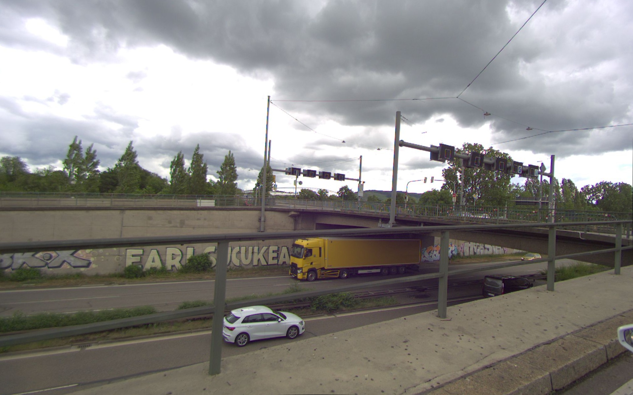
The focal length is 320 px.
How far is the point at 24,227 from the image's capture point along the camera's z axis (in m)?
25.6

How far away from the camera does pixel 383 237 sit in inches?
1429

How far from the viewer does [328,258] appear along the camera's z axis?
32.6 meters

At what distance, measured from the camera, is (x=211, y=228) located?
32820 millimetres

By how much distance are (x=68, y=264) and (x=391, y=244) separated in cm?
3072

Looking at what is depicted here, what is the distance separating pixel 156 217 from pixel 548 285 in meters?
39.4

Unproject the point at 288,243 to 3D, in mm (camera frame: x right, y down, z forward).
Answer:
(-3459, 4772, 37103)

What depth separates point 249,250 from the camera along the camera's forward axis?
34.7m

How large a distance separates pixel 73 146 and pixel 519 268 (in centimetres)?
5713

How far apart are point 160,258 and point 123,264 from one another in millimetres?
2970

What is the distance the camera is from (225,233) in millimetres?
33423

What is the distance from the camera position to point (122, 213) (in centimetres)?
2890

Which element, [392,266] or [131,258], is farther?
[392,266]

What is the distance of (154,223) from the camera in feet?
98.9

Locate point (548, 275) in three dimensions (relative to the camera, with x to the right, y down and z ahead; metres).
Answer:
(26.95, 8.55, 38.15)

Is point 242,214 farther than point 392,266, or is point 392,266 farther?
point 392,266

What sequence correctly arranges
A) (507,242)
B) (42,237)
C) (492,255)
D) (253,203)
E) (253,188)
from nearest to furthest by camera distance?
(507,242) < (42,237) < (253,203) < (253,188) < (492,255)

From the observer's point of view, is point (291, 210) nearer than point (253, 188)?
Yes

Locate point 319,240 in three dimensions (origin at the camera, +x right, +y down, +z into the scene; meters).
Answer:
(0.04, 3.88, 32.12)

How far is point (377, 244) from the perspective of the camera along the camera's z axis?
117ft

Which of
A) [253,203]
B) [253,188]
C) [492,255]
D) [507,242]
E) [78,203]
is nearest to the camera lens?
[507,242]

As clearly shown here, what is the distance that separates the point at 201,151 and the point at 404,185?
1420 inches

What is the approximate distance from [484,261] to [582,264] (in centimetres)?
1178
